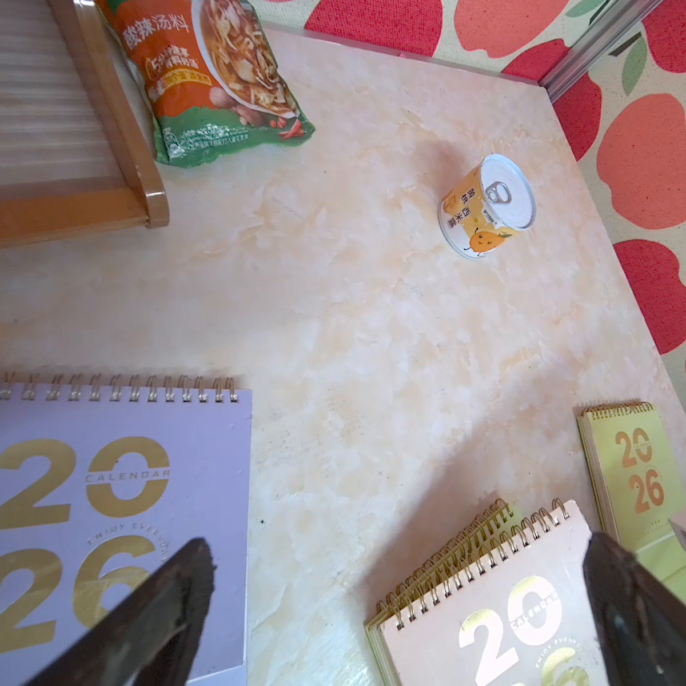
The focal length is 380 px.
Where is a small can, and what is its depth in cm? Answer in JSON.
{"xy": [489, 208], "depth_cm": 34.6}
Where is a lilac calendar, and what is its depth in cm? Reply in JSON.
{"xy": [28, 494], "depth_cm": 17.5}
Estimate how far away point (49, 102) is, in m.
0.232
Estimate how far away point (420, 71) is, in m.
0.447
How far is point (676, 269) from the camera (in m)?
0.592
